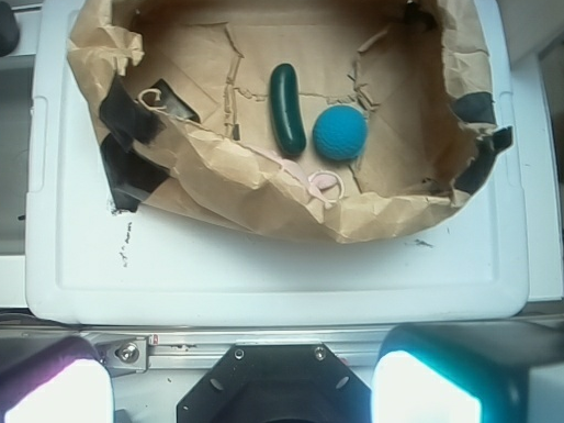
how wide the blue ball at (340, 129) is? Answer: approximately 4.1 cm
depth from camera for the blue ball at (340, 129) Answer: approximately 27.5 cm
